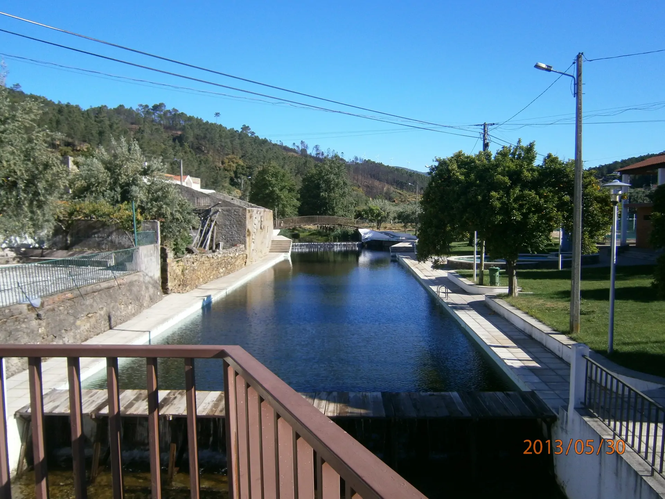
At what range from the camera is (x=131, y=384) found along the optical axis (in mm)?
8578

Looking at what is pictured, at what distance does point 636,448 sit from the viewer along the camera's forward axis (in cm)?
466

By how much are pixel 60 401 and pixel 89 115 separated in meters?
61.6

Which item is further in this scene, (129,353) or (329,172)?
(329,172)

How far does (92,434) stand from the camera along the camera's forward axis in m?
6.43

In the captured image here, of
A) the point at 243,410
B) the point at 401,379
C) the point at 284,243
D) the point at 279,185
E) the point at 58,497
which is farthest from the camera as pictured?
the point at 279,185

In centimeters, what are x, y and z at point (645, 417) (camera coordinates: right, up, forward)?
(338, -182, 539)

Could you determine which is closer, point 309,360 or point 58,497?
point 58,497

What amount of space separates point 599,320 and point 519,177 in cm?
399

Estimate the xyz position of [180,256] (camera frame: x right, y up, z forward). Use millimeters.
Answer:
(-5696, -267, 18703)

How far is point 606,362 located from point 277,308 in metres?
10.3

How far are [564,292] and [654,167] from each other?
1325cm

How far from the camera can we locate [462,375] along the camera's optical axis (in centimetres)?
933

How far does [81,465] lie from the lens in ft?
6.32

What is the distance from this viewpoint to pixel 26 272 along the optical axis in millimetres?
9695

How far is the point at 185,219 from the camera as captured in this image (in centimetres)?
2014

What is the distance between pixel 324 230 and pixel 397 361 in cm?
3568

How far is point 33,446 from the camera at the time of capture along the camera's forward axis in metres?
1.91

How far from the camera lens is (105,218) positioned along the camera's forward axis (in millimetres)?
17359

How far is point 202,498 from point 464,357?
6366 mm

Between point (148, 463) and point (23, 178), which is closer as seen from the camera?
point (148, 463)

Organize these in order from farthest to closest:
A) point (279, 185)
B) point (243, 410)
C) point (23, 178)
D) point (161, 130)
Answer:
point (161, 130), point (279, 185), point (23, 178), point (243, 410)

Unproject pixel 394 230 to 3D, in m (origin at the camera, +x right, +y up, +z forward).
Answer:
(6.12, 1.87, 49.28)
